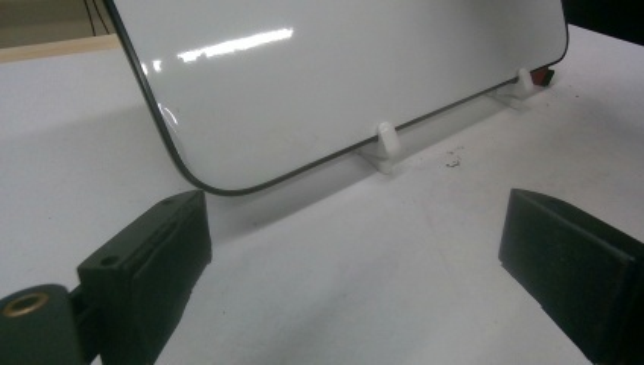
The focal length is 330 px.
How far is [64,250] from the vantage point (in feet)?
0.561

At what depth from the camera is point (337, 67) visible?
0.652 feet

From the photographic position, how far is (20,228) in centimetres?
17.7

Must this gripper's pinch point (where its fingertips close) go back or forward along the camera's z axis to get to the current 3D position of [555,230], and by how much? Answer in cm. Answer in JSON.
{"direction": "back", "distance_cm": 3.8}

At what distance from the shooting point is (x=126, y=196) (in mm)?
198

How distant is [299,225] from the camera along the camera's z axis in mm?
193

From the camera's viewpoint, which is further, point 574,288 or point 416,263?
point 416,263

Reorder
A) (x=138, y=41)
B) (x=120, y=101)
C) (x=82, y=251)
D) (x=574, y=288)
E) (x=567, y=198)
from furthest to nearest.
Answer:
(x=120, y=101) → (x=567, y=198) → (x=82, y=251) → (x=138, y=41) → (x=574, y=288)

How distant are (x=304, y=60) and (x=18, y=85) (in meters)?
0.248

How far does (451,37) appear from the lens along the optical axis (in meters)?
0.248

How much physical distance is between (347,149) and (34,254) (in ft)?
0.579

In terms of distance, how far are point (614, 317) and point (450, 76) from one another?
216mm

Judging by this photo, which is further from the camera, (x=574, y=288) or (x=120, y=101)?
(x=120, y=101)

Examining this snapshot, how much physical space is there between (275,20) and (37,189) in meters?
0.174

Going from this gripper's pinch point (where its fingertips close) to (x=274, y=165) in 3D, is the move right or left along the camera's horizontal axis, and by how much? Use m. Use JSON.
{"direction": "left", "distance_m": 0.036}

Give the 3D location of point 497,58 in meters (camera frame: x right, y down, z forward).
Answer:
(0.147, -0.104, 0.276)

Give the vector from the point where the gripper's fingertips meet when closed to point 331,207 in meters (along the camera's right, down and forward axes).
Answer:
(-0.004, 0.008, 0.091)

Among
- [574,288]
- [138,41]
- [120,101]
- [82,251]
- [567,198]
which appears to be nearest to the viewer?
[574,288]

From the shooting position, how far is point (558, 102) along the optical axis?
1.051ft

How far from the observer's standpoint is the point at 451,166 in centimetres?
24.1

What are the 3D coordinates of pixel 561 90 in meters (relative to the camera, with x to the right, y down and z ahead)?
(0.248, -0.096, 0.340)

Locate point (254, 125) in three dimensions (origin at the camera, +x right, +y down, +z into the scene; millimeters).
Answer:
(-36, -30, 174)

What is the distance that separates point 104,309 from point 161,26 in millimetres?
137

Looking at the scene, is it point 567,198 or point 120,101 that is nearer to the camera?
point 567,198

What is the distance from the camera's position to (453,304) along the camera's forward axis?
167 mm

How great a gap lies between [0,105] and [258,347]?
10.60 inches

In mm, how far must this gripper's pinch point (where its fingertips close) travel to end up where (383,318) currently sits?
77
